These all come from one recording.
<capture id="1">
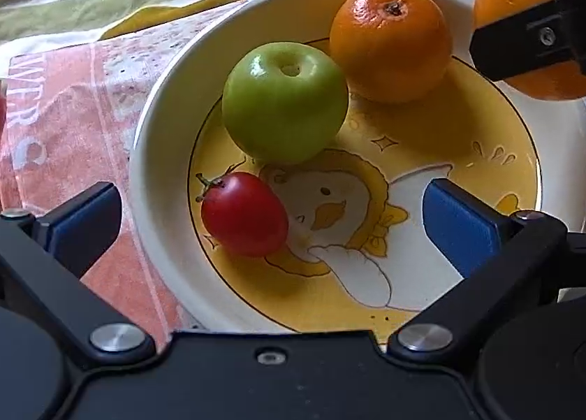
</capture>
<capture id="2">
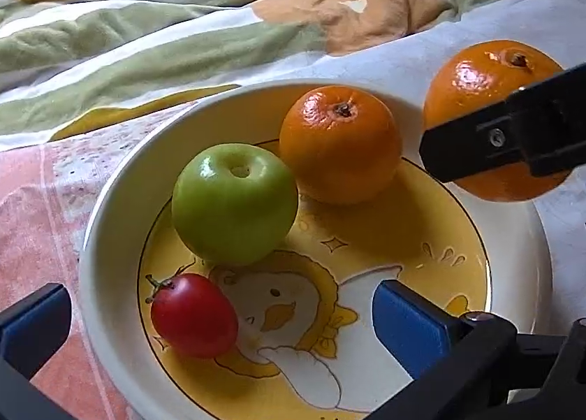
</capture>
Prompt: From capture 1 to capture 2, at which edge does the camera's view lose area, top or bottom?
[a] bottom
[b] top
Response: [a] bottom

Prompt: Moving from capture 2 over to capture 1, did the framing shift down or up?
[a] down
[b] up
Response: [a] down

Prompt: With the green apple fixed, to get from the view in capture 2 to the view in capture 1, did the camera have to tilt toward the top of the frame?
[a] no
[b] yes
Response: [a] no

